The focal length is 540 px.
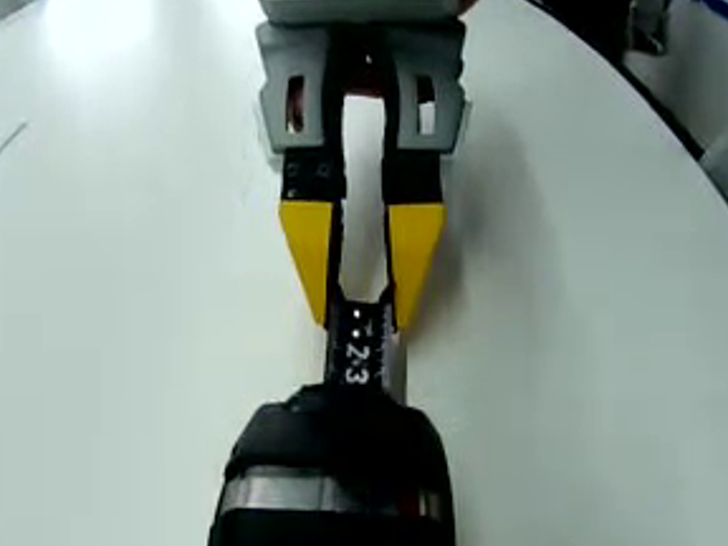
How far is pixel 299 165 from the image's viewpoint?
0.203m

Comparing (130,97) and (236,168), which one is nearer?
(236,168)

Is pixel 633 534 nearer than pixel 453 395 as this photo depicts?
Yes

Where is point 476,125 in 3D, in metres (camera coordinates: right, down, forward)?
(0.079, -0.109, 0.369)

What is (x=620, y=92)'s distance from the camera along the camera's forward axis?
459 millimetres

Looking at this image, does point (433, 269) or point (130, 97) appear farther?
point (130, 97)

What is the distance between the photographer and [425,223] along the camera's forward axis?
0.650 feet

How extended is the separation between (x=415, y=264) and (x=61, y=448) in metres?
0.154

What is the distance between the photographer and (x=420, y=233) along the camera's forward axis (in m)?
0.198

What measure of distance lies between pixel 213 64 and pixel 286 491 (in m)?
0.482

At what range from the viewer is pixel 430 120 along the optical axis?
210mm

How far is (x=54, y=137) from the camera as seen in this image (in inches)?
15.18

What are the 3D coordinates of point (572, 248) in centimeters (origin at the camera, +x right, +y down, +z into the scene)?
(10.9, -1.7, 26.8)

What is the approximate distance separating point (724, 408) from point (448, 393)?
13.1 centimetres

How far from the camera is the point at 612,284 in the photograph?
0.250m

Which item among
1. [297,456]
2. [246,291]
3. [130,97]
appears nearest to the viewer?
[297,456]

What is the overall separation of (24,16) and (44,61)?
0.629 metres

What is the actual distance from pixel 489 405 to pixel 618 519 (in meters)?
0.066

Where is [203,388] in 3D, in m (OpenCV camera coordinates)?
(-0.063, 0.043, 0.199)

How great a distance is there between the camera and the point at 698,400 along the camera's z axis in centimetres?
19.8

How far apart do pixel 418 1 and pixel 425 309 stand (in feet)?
0.424

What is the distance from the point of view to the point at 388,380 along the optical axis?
185mm

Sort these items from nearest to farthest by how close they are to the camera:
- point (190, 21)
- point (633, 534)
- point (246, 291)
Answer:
1. point (633, 534)
2. point (246, 291)
3. point (190, 21)
